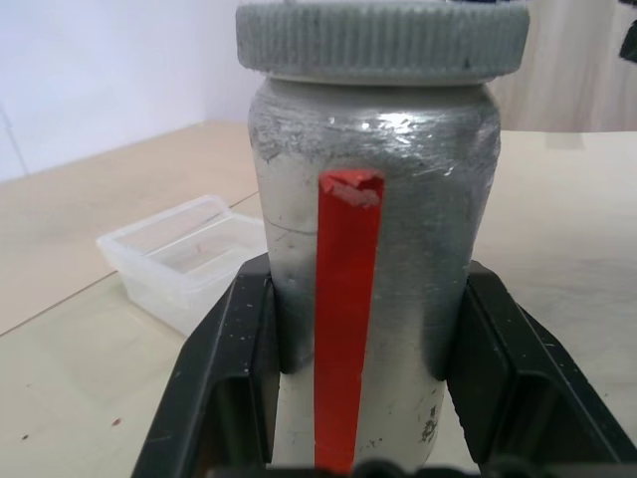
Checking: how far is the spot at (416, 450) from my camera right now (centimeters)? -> Somewhere near 9.0 cm.
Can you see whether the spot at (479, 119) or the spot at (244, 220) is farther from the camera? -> The spot at (244, 220).
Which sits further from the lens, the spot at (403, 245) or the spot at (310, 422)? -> Farther: the spot at (310, 422)
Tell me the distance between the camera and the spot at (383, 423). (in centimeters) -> Somewhere near 8.1 cm.
